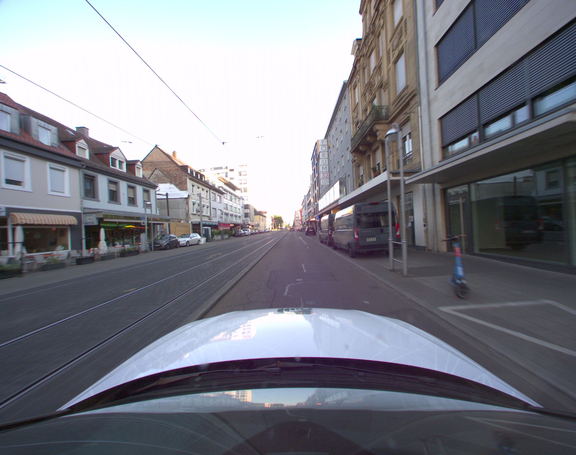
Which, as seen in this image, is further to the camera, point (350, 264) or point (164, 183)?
point (164, 183)

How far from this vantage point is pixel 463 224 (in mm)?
8421

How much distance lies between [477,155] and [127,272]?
12.4 meters

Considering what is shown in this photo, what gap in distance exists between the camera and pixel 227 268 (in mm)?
7952

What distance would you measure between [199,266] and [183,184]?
30.3 meters

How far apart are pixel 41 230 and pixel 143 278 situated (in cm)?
1741

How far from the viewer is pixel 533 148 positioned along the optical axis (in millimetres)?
5330

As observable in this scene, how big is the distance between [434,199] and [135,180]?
26391 millimetres

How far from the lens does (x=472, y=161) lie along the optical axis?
636 cm

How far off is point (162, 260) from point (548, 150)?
49.3ft

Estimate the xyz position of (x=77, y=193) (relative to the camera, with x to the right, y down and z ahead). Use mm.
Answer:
(-16584, -2511, 16657)

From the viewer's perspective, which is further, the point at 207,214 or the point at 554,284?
the point at 207,214

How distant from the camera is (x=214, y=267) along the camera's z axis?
27.7 feet

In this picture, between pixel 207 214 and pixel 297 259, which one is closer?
pixel 297 259

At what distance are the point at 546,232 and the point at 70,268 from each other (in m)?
23.4

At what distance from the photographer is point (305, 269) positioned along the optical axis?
25.6ft

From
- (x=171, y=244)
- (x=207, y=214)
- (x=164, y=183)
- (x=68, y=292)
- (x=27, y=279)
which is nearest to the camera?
(x=68, y=292)

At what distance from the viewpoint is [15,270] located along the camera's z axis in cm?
936

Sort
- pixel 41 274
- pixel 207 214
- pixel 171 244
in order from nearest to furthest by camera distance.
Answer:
pixel 41 274, pixel 171 244, pixel 207 214

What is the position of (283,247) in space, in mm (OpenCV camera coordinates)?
(-696, 1629, 16395)

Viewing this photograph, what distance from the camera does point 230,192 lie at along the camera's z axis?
58495 mm

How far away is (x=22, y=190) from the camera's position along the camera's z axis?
522 inches

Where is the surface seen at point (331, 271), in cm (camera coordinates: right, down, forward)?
(136, 153, 741)
